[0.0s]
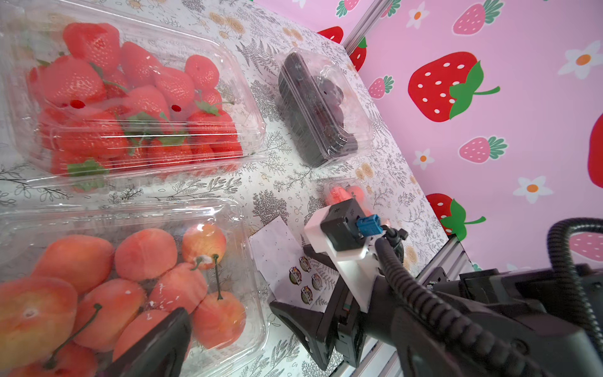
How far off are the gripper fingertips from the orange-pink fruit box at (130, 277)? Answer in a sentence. The gap is 144 millimetres.
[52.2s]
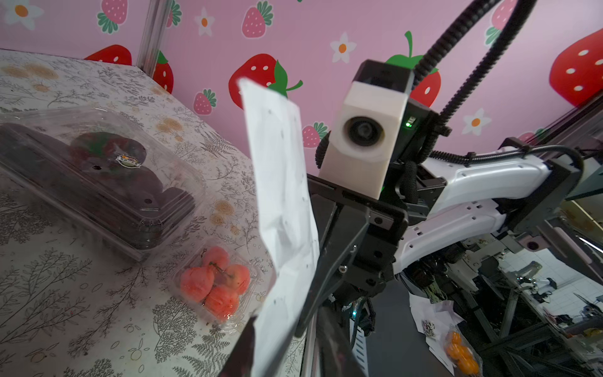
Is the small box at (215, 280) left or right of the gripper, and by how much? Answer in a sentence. My estimate is 103 millimetres to the left.
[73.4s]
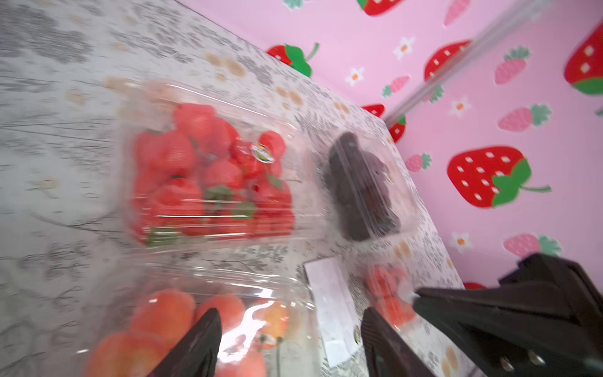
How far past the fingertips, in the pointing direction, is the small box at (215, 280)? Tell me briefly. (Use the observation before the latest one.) Estimated 137 millimetres.
